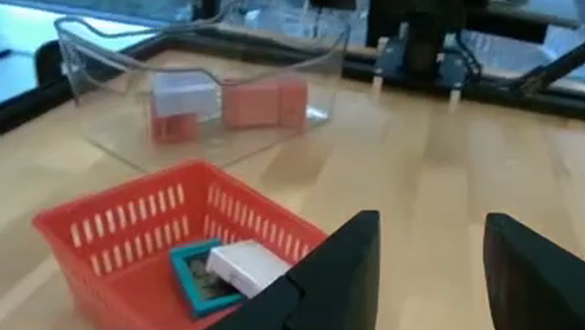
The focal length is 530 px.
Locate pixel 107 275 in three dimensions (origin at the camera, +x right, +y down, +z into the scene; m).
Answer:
(-0.113, 0.069, 0.354)

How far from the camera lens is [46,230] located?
31.1 centimetres

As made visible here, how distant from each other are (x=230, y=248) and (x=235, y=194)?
44 millimetres

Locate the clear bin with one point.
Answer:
[118, 104]

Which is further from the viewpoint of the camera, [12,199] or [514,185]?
[514,185]

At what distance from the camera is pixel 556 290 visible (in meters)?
0.067

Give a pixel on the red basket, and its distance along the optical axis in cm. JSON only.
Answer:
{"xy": [118, 258], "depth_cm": 35.8}

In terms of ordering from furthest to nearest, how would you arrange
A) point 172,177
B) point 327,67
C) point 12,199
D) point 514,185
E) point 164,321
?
point 327,67
point 514,185
point 12,199
point 172,177
point 164,321

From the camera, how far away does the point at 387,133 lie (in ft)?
1.919

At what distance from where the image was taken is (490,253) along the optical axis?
0.308ft

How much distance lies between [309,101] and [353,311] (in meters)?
0.498

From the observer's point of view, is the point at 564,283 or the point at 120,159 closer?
the point at 564,283

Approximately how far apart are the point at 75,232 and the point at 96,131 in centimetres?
21.6

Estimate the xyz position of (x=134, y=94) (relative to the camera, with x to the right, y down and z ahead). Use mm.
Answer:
(-132, -61, 474)

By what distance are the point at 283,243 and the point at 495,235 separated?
24.7 cm

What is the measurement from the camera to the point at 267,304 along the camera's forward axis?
6.8cm

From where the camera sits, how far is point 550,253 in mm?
79

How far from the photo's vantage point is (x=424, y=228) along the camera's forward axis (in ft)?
1.393

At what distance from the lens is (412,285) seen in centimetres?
36.5
